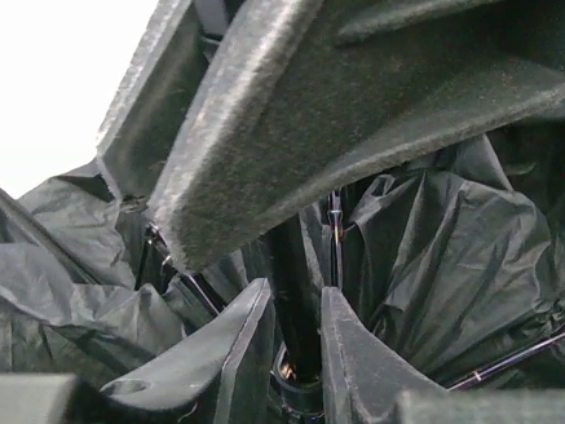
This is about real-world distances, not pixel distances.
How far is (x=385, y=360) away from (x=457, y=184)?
201 mm

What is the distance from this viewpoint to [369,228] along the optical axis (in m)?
0.266

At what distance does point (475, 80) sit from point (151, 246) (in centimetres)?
24.1

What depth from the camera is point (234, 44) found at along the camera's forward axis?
2.56 inches

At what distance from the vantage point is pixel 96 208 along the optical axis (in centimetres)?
31.6

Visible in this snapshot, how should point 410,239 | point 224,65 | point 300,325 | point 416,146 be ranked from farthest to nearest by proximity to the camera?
point 410,239 > point 300,325 > point 416,146 > point 224,65

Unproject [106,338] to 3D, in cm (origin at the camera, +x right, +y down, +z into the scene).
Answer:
(-8.4, 6.1, 24.6)

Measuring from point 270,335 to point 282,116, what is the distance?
7.2 cm

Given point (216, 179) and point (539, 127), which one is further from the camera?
point (539, 127)

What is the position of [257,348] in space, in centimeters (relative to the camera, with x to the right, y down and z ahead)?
(-0.5, 3.0, 10.9)

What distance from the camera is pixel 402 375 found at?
0.079 meters

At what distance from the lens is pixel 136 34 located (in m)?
0.850

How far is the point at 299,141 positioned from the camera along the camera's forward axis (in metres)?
0.076

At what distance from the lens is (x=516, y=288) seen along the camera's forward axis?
25.7cm

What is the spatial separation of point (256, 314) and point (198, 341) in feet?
0.066

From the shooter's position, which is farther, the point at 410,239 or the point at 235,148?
the point at 410,239

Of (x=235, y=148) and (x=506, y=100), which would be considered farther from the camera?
(x=506, y=100)

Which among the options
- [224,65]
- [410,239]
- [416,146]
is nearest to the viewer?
[224,65]

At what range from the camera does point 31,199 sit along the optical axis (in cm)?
31.9

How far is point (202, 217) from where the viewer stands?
0.071m

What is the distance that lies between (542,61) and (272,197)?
59mm

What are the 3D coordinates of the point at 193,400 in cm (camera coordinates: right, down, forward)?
(-1.1, 2.4, 6.4)
